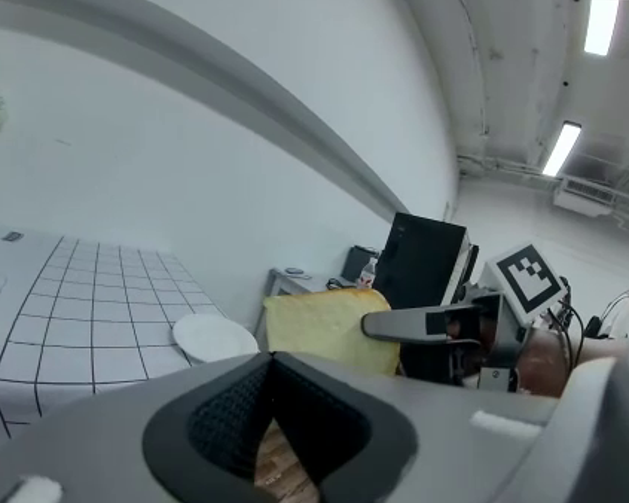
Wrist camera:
(1) Distance of the spot at [210, 274] from the lens?
Solution: 90.0 cm
(2) Tell me which of the spot at [241, 268] and the spot at [167, 197] sits nearer to the lens.
Solution: the spot at [167, 197]
(3) What depth would a depth sensor at the camera report for the spot at [292, 212]?
Solution: 116.3 cm
(4) distance from the spot at [241, 268] to the spot at [167, 197]?
Solution: 48.1 cm
(5) Give the depth of the spot at [97, 292] relative to the camera.
Solution: 30.9 cm
